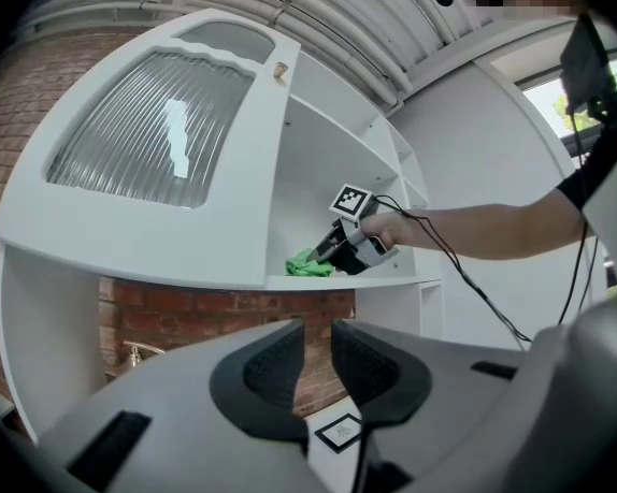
Tell me how far it is between the cloth at (x=310, y=266) and pixel (x=248, y=257). Answer in inches. Answer: 8.4 inches
In this photo, does the cloth at (x=310, y=266) lie less than 9 inches from the point the shot was taken from? (yes/no) Answer: No
What's the depth to pixel (x=233, y=172) (inches)? Answer: 5.5 inches
In terms of depth, which comes first from the camera: pixel (x=248, y=257) or pixel (x=185, y=299)? Answer: Pixel (x=248, y=257)
How far back from the lens is pixel (x=358, y=136) (inches)? Answer: 23.6 inches
Range to pixel (x=194, y=312) (inches)? Answer: 13.8 inches
Could you work out the distance between pixel (x=183, y=142) and pixel (x=185, y=299) (inches)? Answer: 14.5 inches
In this picture, how far from the camera is pixel (x=183, y=142) (inches)? Answer: 4.8 inches
